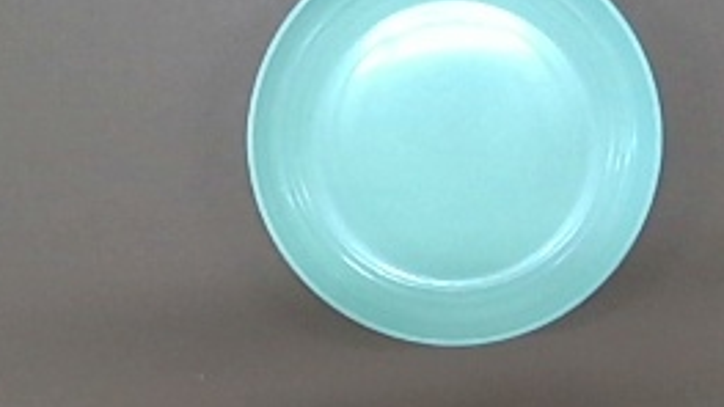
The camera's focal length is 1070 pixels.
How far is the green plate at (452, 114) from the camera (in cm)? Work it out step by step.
Physical size ~ 19.5 cm
Edges: (249, 140), (659, 140)
Size in the image = 659 - 249 = 410 px
Distance = focal length * physical size / size in the image = 1070 * 19.5 / 410 = 50.9 cm
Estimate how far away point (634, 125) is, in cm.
51.0
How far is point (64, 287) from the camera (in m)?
0.546
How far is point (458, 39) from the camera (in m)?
0.519
